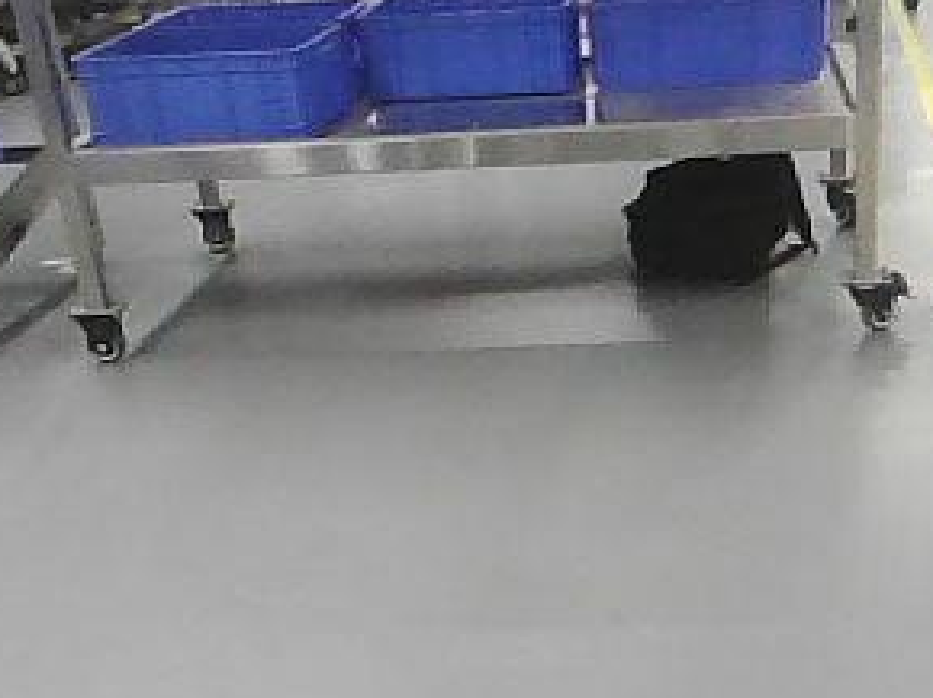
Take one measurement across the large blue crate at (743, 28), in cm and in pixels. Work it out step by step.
Real span: about 41.6 cm
Edges: (593, 35), (825, 25)
Span in the image = sqrt((825 - 593)^2 + (35 - 25)^2) = 232 px
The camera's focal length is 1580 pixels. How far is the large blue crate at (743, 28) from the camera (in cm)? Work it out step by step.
Depth = focal length * real span / span in the image = 1580 * 41.6 / 232 = 283.3 cm
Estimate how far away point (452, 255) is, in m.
3.248
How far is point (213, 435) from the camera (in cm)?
250.2
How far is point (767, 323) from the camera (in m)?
2.808
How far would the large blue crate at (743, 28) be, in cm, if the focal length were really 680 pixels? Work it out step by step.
Depth = focal length * real span / span in the image = 680 * 41.6 / 232 = 121.9 cm
